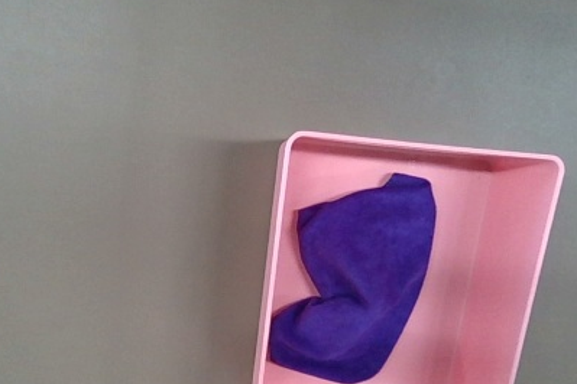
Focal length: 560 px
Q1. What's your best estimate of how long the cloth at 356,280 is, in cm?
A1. That's around 21.0 centimetres.

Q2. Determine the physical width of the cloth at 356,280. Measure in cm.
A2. 12.8 centimetres, roughly.

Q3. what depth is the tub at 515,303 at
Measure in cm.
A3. 51.8 centimetres.

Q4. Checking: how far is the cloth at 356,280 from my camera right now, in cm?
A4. Somewhere near 54.5 centimetres.

